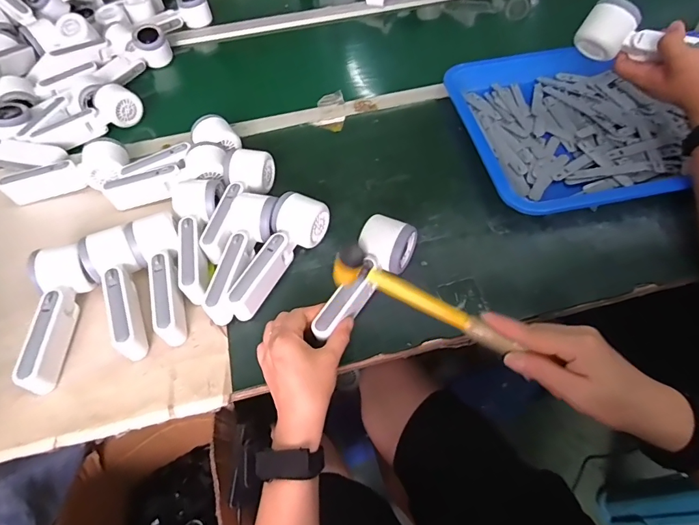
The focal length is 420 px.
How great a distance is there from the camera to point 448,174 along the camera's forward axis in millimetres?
583

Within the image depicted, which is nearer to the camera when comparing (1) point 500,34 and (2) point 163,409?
(2) point 163,409

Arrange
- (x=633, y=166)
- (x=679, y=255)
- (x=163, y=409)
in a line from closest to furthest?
1. (x=163, y=409)
2. (x=679, y=255)
3. (x=633, y=166)

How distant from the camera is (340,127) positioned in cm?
66.5

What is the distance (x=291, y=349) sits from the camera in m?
0.393

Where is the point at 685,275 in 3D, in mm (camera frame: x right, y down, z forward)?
(383, 14, 478)

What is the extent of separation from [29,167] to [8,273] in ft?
0.646

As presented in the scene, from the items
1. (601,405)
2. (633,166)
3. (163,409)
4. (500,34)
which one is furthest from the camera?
(500,34)

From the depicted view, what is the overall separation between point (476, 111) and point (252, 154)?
345mm

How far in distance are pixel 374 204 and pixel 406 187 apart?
0.172 feet

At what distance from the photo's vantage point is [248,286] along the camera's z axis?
461 mm

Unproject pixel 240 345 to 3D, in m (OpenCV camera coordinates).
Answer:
(-0.120, 0.091, 0.463)

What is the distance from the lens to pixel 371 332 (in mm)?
453

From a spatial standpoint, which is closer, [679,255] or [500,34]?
[679,255]

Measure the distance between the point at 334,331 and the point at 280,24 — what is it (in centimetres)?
76.4

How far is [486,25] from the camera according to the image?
1267mm

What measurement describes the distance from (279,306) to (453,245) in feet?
0.742

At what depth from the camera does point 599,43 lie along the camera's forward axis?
1.764 ft

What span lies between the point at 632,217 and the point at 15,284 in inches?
30.59

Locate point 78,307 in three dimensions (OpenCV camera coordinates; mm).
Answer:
(-316, 53, 489)

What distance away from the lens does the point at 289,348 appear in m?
0.393

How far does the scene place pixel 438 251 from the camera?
0.524 m

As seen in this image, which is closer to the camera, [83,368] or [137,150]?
[83,368]
